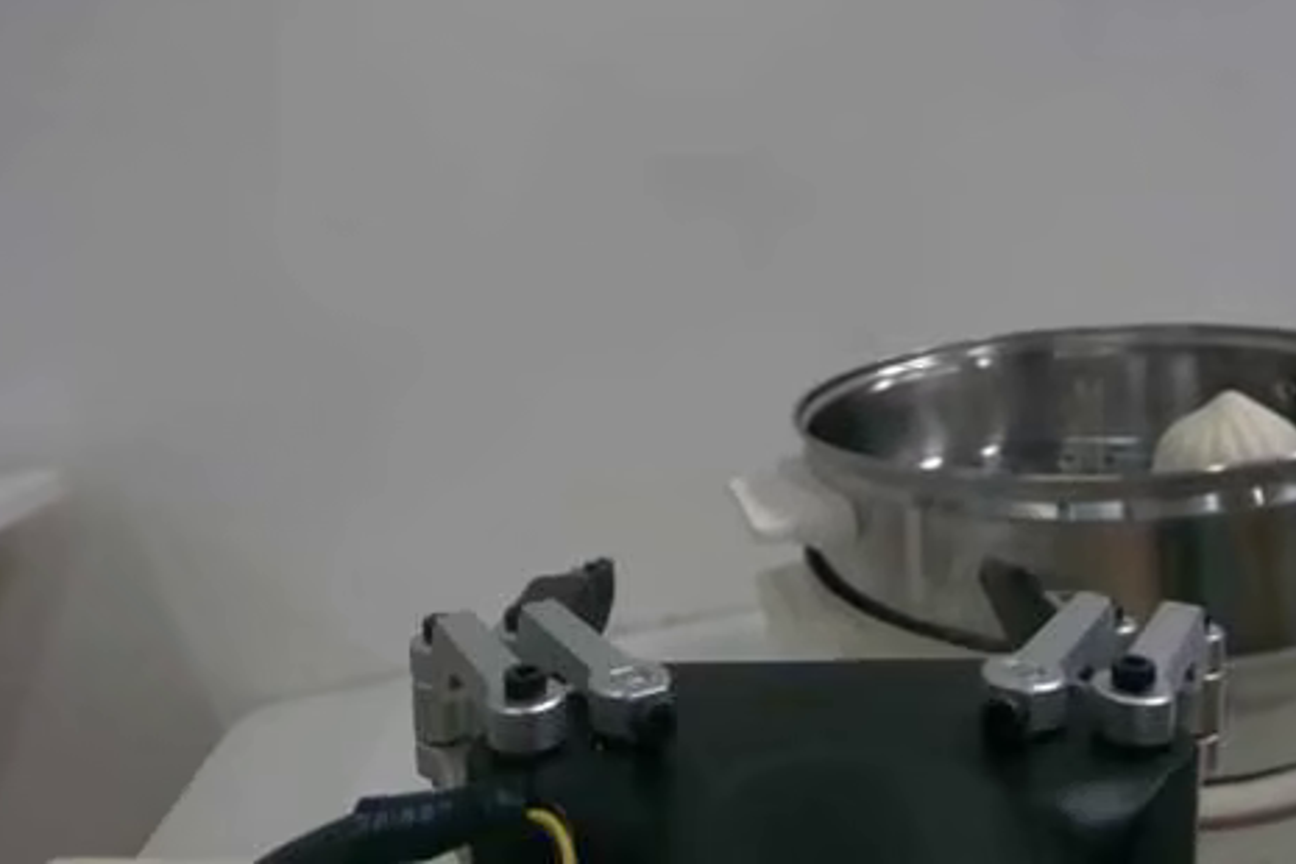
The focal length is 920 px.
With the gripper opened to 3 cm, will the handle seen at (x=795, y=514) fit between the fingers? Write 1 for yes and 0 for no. 0
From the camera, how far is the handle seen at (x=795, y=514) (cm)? 40.5 cm.
